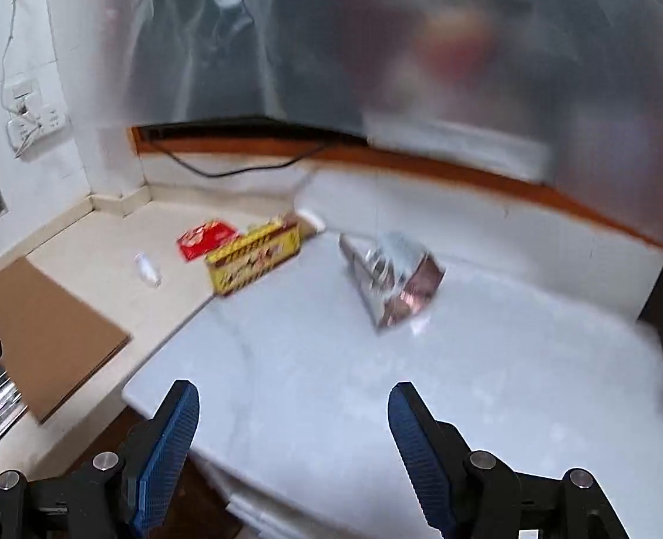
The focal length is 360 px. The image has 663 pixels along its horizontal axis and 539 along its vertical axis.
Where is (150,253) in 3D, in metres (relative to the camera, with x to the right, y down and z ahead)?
(-0.310, -0.032, 0.574)

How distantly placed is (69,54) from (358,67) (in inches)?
26.17

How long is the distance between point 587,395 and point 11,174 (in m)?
1.103

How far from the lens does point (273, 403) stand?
0.342 metres

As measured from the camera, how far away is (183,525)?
0.550 metres

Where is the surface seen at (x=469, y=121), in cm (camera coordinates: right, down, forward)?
(16.6, -17.6, 38.5)

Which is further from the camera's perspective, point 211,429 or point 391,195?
point 391,195

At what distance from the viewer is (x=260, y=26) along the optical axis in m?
0.424

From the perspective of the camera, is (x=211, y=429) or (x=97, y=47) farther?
(x=97, y=47)

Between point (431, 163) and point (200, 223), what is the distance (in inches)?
16.84

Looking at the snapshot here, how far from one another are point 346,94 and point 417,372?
0.350 meters

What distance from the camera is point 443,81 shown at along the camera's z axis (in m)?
0.375

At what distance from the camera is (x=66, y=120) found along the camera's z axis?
648 millimetres

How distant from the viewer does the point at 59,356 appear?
372mm

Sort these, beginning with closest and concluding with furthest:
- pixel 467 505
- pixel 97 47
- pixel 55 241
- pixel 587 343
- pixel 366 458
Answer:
pixel 467 505
pixel 366 458
pixel 587 343
pixel 97 47
pixel 55 241

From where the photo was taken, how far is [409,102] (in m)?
0.409

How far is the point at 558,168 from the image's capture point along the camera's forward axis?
35.2cm

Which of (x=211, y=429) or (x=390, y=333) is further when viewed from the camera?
(x=390, y=333)

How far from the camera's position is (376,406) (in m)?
0.339

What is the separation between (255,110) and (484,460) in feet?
1.742

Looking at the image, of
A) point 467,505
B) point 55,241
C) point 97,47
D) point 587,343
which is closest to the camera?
point 467,505

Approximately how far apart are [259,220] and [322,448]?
44.3 centimetres

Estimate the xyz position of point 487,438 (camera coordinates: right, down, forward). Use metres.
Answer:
(0.155, 0.157, 0.303)
